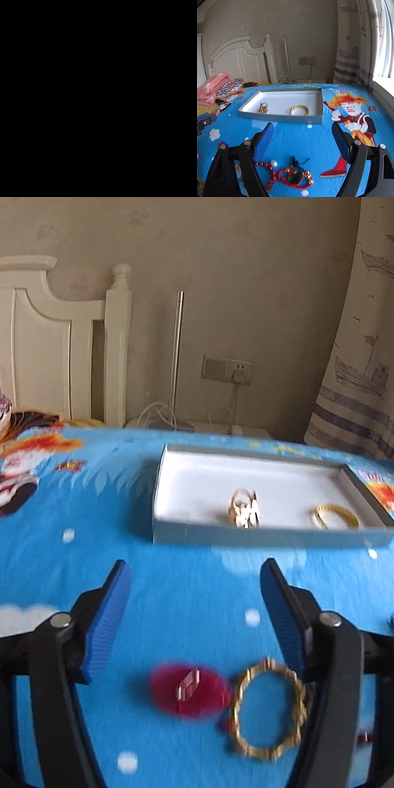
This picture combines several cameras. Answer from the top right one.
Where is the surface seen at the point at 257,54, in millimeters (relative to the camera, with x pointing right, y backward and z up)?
(-453, -934, 505)

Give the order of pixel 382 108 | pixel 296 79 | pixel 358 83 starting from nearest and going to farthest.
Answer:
1. pixel 382 108
2. pixel 358 83
3. pixel 296 79

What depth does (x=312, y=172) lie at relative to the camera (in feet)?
0.446

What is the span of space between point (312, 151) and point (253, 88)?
0.516 m

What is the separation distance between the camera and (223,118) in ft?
1.051

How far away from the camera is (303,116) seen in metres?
0.239

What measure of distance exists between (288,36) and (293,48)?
148mm

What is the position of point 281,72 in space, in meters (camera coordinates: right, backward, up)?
(-0.168, -1.036, 0.302)

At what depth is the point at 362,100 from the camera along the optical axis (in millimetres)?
304

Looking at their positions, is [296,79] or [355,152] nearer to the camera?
[355,152]

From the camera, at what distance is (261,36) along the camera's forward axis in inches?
33.84

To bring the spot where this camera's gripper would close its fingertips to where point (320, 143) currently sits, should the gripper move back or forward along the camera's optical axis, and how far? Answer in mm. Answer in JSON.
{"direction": "forward", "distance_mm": 66}

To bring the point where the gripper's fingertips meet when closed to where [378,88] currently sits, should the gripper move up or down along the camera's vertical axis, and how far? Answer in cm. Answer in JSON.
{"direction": "up", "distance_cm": 8.4}

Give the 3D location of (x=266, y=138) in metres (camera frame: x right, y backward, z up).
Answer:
(-0.032, -0.089, -0.042)

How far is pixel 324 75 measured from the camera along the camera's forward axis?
3.105 feet

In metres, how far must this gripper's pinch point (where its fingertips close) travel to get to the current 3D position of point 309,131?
0.115

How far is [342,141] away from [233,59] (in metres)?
1.452

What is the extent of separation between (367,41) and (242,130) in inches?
24.78

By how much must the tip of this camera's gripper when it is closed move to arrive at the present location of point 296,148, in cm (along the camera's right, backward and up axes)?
(-1.0, -6.2, -7.5)

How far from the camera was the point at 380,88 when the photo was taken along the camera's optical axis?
0.863ft

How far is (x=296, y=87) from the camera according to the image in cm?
47.6

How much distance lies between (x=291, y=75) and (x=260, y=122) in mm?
825

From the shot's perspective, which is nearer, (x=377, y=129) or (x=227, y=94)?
(x=377, y=129)

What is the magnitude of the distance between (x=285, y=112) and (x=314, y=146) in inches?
6.10

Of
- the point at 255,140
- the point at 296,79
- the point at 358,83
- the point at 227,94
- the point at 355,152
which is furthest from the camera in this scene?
the point at 296,79

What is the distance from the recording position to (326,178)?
0.118 metres
